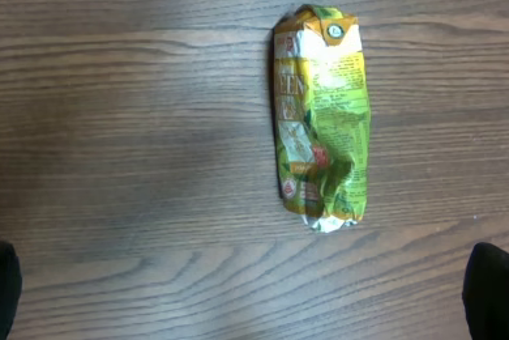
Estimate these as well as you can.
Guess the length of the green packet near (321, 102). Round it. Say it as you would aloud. fourteen centimetres
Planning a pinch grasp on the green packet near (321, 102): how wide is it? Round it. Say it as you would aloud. six centimetres
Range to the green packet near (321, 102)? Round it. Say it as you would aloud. twenty-six centimetres
